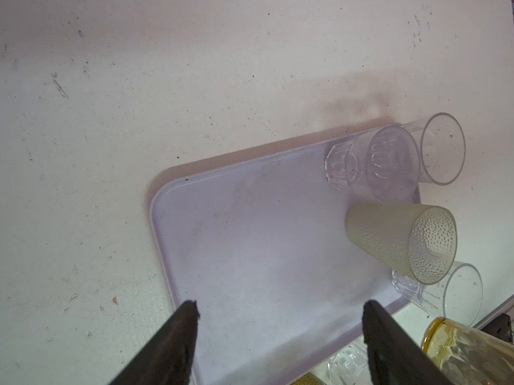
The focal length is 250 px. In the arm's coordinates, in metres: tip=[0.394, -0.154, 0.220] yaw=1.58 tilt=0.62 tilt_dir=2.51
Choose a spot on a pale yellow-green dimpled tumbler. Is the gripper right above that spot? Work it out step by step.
Pale yellow-green dimpled tumbler: pixel (400, 241)
Where the gripper would land: (205, 228)
Gap right in the image ~ 0.186 m
Gap up in the image ~ -0.012 m
Image right, in the arm's axes = (cos(yaw), sin(yaw)) = (cos(1.58), sin(1.58)) = (-0.009, 1.000)
Image up, in the arm's axes = (-sin(yaw), cos(yaw)) = (-1.000, -0.009)
Move = gap right * image right + gap up * image up = 0.186 * (-0.009, 1.000) + (-0.012) * (-1.000, -0.009) = (0.010, 0.186) m
Goal = tip + move = (0.394, -0.154) + (0.010, 0.186) = (0.404, 0.032) m
Length of the move = sqrt(0.010**2 + 0.186**2) = 0.186 m
Lined up (within 0.02 m)? 0.186 >= 0.02, so no
